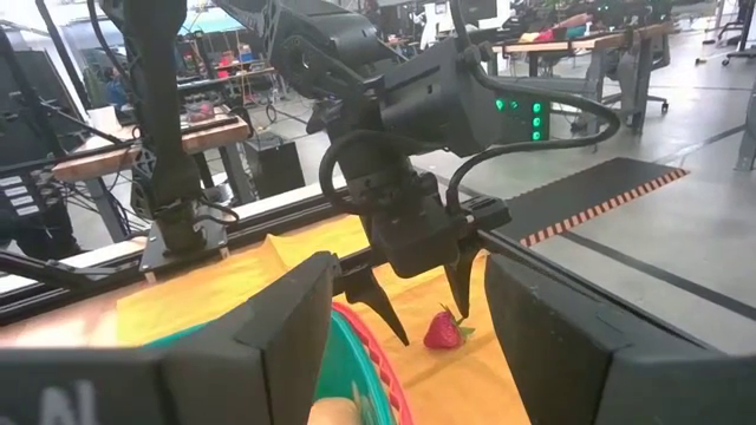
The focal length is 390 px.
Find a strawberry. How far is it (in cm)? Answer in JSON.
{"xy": [447, 335], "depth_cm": 35.1}
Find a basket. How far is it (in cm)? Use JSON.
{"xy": [356, 367], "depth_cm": 25.3}
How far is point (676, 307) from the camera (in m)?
1.399
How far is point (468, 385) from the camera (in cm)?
31.7
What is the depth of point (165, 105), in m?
0.478
